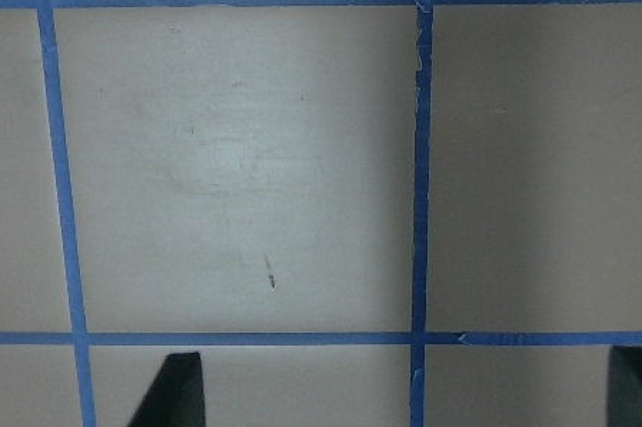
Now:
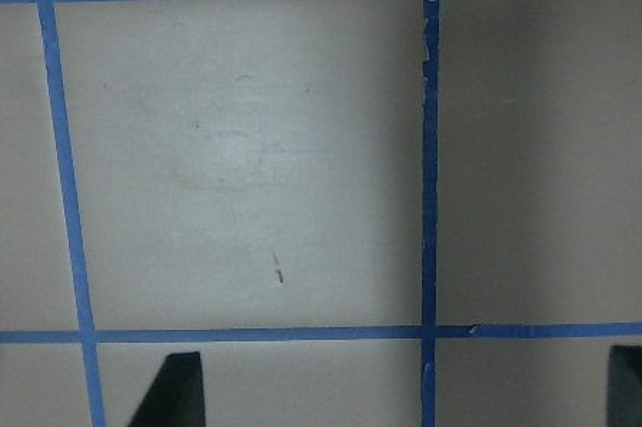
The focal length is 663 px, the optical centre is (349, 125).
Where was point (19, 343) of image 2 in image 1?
[11, 344]
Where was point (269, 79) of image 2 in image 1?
[264, 86]
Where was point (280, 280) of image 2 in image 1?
[272, 285]
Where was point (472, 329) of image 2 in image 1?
[461, 336]
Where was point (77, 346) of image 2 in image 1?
[70, 348]
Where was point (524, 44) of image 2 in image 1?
[515, 56]
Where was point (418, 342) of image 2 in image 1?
[407, 348]
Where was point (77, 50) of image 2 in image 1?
[75, 55]
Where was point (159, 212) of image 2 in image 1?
[153, 216]
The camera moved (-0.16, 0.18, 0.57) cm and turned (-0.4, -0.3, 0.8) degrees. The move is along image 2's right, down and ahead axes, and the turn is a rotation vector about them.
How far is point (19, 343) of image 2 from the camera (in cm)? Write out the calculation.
Match in image 1: (11, 344)
Lens distortion: small
Without the rotation = (11, 344) rotated by (0.4, 0.3, -0.8) degrees = (19, 343)
Shift in x = 19 - 19 = 0 px, too small to triangulate
Depth: about 47.5 cm
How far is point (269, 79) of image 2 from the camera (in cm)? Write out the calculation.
Match in image 1: (264, 86)
Lens distortion: small
Without the rotation = (264, 86) rotated by (0.4, 0.3, -0.8) degrees = (267, 83)
Shift in y = 83 - 79 = 4 px, too small to triangulate
Depth: about 42.5 cm
